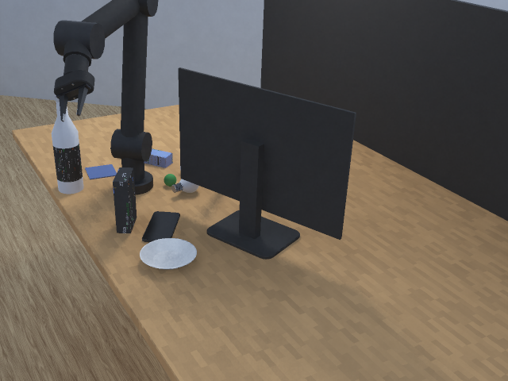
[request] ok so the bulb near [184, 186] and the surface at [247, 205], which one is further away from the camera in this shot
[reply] The bulb near [184, 186]
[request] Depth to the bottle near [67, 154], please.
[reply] 1.78 meters
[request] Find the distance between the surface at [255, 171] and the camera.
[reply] 1.53 meters
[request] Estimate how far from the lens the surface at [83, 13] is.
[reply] 4.60 meters
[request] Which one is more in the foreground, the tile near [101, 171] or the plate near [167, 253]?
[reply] The plate
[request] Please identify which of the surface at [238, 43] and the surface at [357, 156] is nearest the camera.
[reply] The surface at [357, 156]
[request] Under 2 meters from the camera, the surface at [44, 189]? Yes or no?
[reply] No
